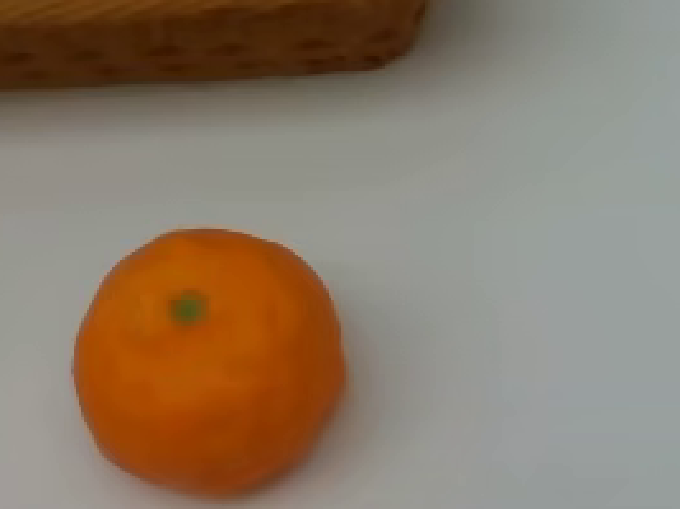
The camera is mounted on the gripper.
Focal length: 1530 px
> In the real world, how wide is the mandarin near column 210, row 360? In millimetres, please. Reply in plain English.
The mandarin near column 210, row 360: about 73 mm.
